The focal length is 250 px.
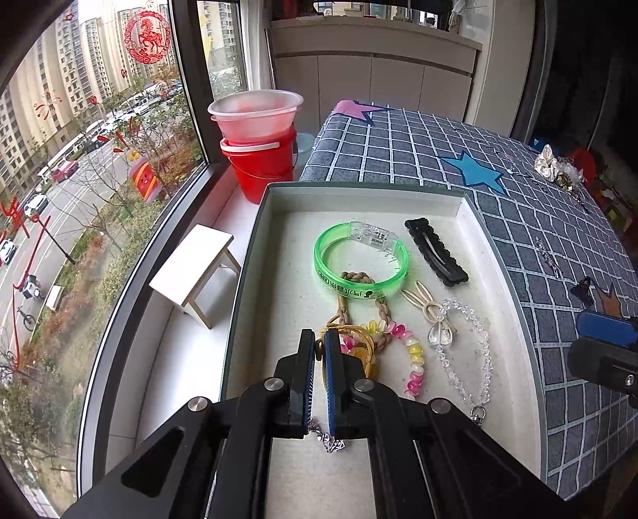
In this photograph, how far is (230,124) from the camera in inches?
30.22

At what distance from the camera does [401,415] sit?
63 millimetres

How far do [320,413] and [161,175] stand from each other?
0.971 meters

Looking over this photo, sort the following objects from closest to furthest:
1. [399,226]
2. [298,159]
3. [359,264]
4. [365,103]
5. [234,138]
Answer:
[359,264]
[399,226]
[365,103]
[234,138]
[298,159]

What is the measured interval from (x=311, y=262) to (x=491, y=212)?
244 mm

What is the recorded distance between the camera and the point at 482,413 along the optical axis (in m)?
0.129

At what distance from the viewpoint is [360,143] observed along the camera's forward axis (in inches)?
13.70

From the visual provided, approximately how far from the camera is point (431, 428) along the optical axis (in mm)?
57

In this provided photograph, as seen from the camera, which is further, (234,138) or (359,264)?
(234,138)

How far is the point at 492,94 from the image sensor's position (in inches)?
31.46

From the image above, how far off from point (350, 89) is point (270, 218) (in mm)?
1312

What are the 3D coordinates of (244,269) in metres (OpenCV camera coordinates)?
(-0.055, -0.002, 0.167)

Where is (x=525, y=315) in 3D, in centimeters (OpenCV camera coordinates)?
(19.6, 4.0, 17.4)

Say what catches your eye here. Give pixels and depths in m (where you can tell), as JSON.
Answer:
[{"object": "hair clip", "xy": [437, 252], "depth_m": 0.205}, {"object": "green bangle", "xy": [361, 264]}]

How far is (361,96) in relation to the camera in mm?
1113

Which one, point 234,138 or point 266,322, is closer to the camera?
point 266,322

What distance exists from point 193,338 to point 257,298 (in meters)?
0.715

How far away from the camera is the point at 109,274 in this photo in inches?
22.18
